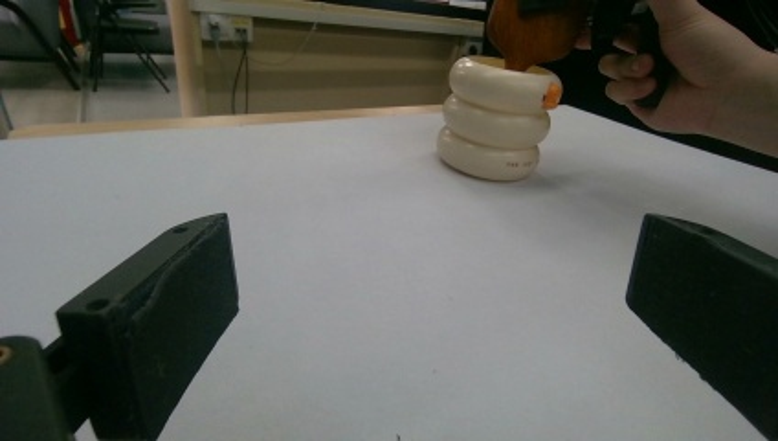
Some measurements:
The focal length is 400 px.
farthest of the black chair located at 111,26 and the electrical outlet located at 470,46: the black chair
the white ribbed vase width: 9.7 cm
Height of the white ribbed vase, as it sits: 9.7 cm
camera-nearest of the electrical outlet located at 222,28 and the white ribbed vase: the white ribbed vase
